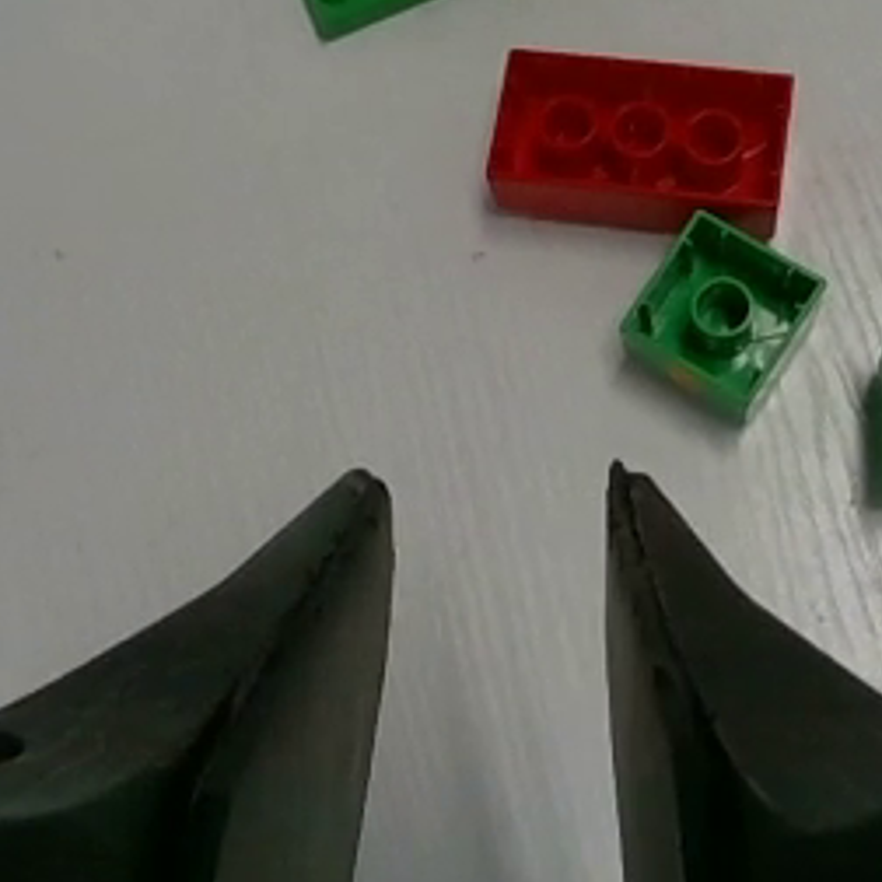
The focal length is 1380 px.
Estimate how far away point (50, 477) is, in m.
0.314
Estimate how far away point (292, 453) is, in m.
0.309
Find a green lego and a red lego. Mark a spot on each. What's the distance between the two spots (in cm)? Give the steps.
Green lego: pixel (719, 316), depth ≈ 29.7 cm
Red lego: pixel (617, 141), depth ≈ 30.0 cm
Gap across the image ≈ 4.4 cm
Depth gap = 30.0 - 29.7 = 0.3 cm
Distance = sqrt(gap across the image^2 + depth gap^2) = sqrt(4.4^2 + 0.3^2) = 4.4 cm
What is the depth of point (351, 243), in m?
0.323
